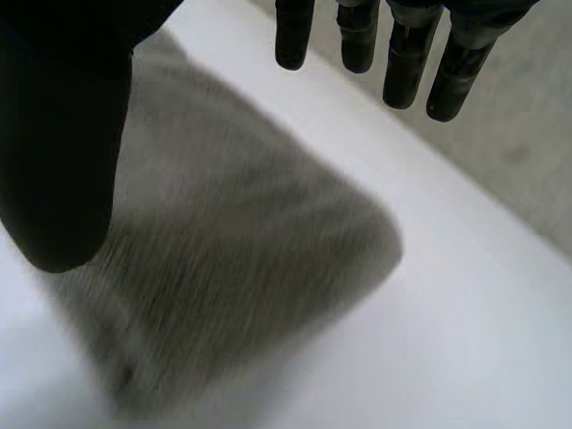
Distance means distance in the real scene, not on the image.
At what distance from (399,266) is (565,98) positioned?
0.358 metres

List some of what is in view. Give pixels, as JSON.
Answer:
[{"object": "cloth", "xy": [235, 268]}]

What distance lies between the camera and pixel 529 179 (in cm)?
56.4

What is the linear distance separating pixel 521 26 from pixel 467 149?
18.1cm

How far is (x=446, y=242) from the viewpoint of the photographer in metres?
0.459

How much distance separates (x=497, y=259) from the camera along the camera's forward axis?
1.580 ft

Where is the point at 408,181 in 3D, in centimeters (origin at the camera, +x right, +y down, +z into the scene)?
(16.7, -4.5, 52.0)

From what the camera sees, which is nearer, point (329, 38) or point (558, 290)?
point (558, 290)

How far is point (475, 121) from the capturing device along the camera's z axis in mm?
593

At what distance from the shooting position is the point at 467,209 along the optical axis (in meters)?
0.537

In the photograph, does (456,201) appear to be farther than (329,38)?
No

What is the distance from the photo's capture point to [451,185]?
1.857 feet

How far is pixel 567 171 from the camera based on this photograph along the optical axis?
1.754 feet

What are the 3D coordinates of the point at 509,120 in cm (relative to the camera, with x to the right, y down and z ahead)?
(33.1, -14.0, 56.5)

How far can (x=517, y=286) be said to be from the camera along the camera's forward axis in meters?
0.461

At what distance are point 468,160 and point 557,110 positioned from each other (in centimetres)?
13.0

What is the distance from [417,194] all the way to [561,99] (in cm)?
24.3
